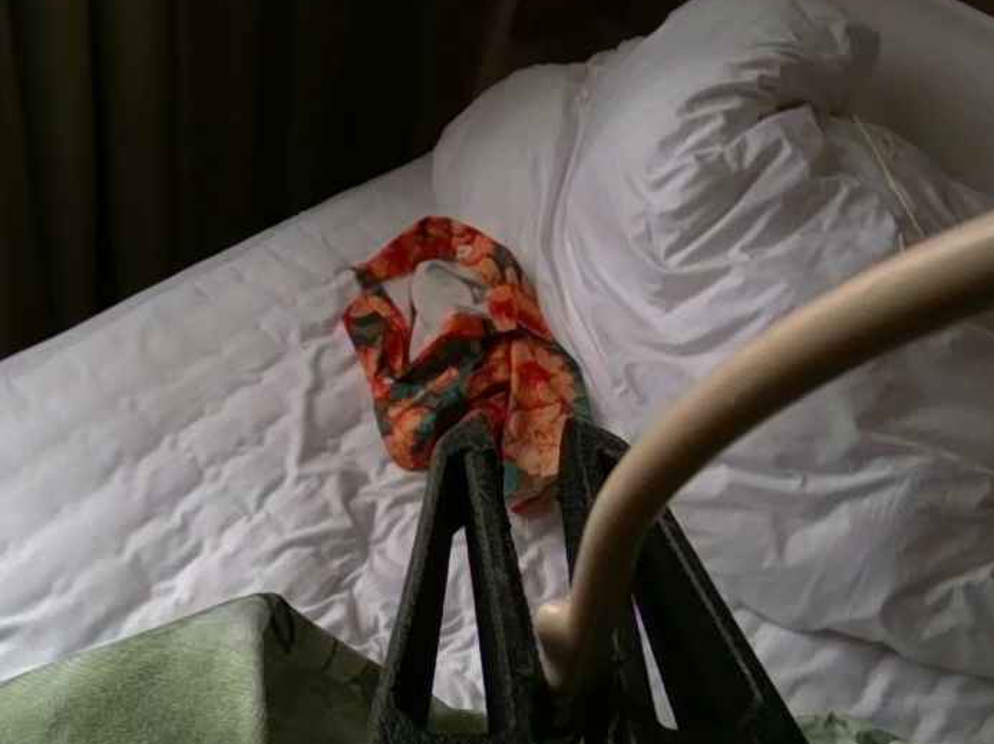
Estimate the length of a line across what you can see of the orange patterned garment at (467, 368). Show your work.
True size ≈ 22.6 cm
Edge pixels: (377, 418), (546, 326)
Size in the image = √((546 - 377)² + (418 - 326)²) = 192 px
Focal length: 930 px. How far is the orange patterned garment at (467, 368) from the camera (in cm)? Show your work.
Depth = focal length × true size / size in the image = 930 × 22.6 / 192 = 109.5 cm
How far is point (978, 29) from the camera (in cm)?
117.8
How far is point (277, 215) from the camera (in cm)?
209.1
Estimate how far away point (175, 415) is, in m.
1.017
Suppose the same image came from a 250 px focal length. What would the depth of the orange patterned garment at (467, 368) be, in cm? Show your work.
Depth = focal length × true size / size in the image = 250 × 22.6 / 192 = 29.4 cm
